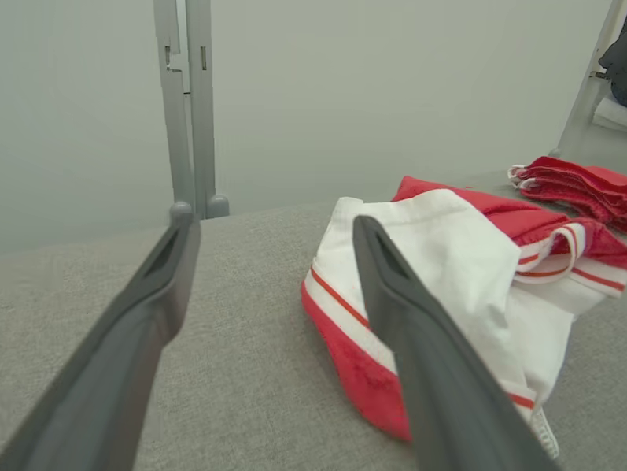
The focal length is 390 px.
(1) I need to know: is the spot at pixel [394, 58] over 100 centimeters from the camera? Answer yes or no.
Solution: no
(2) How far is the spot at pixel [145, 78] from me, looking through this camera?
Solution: About 53.5 centimeters.
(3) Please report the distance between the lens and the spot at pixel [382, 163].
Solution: The depth is 84.4 centimeters.
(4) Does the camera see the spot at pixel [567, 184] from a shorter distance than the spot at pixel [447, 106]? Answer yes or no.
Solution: yes
